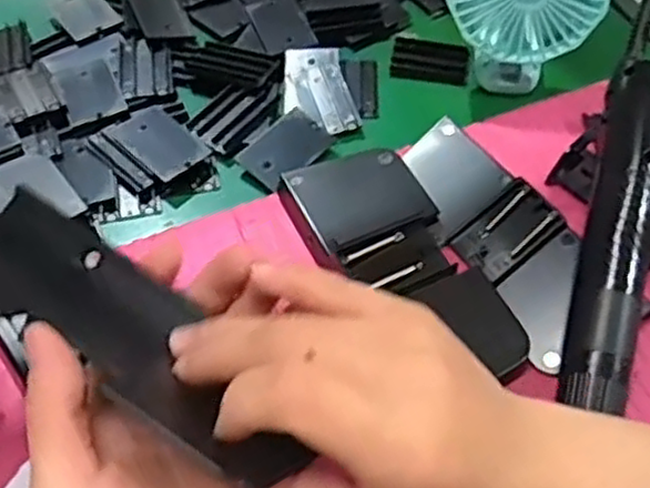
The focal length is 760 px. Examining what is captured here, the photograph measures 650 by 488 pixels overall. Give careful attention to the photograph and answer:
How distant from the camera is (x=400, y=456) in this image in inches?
8.92

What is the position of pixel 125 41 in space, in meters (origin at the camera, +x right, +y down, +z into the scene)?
(-0.136, -0.140, 0.535)

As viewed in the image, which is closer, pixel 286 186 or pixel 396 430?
pixel 396 430

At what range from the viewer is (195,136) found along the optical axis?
48.3cm

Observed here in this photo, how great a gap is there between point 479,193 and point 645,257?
10.2 cm

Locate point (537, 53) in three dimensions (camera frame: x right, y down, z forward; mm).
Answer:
(138, -123, 478)

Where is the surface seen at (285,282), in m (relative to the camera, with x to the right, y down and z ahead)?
(-0.013, 0.013, 0.276)

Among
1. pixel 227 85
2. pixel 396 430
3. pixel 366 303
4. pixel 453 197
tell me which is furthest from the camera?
pixel 227 85

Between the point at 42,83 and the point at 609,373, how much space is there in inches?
15.27

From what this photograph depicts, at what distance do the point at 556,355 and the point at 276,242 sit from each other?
167 mm

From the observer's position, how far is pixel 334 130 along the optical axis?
48.9 cm

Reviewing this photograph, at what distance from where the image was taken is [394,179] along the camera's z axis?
448 mm

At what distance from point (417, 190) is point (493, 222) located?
4.9cm

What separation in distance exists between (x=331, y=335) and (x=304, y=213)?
190mm

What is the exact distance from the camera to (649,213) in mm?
378

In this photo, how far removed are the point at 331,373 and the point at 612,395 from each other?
0.616ft

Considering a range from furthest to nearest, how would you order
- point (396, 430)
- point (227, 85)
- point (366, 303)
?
point (227, 85) → point (366, 303) → point (396, 430)

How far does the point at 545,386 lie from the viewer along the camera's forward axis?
1.265 feet

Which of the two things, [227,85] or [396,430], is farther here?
[227,85]

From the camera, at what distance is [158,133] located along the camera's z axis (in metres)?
0.48

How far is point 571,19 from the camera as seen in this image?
0.46 meters

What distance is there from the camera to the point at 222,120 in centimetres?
49.4
